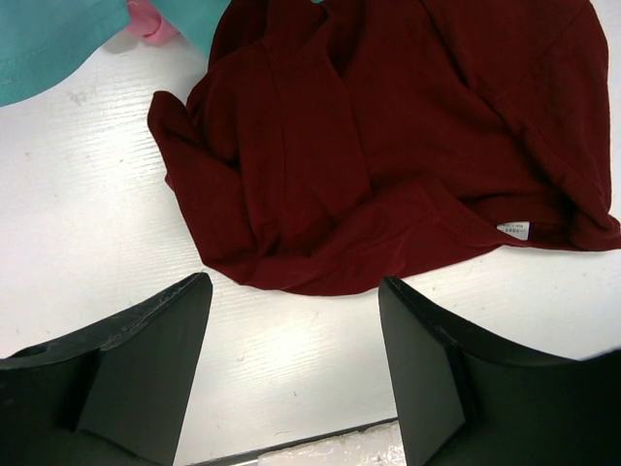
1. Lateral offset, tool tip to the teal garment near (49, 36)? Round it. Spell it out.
Ten centimetres to the left.
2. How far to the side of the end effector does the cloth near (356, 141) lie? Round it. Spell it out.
Four centimetres to the right.
